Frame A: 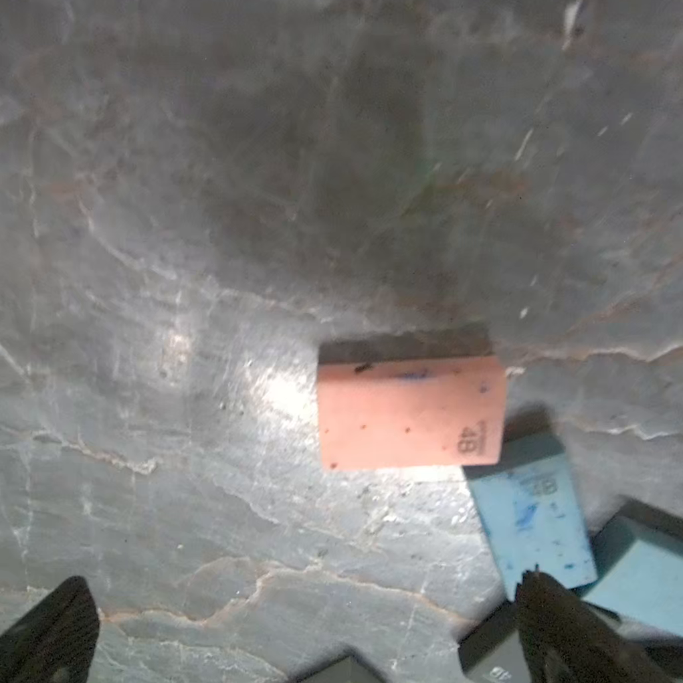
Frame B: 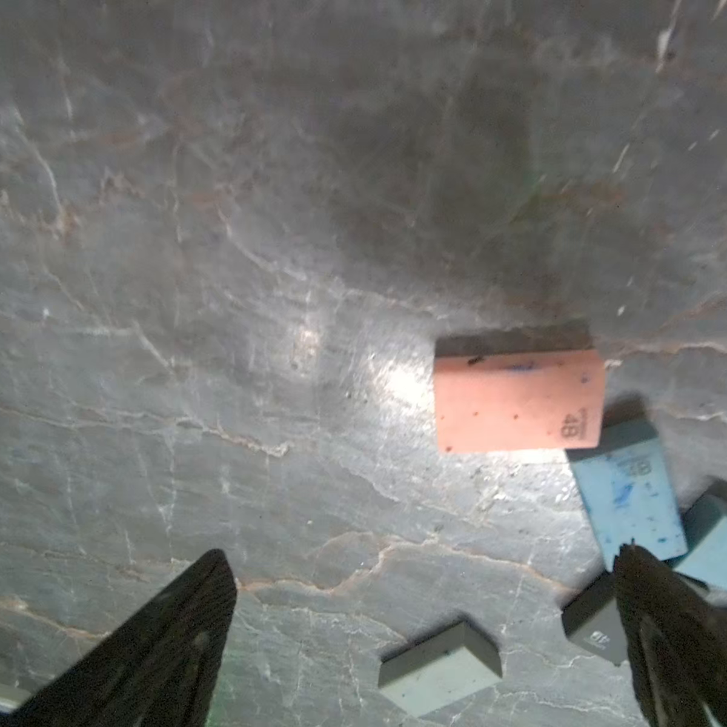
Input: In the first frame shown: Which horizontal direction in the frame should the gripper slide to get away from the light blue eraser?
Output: Left.
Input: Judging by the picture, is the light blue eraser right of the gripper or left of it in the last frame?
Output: Right.
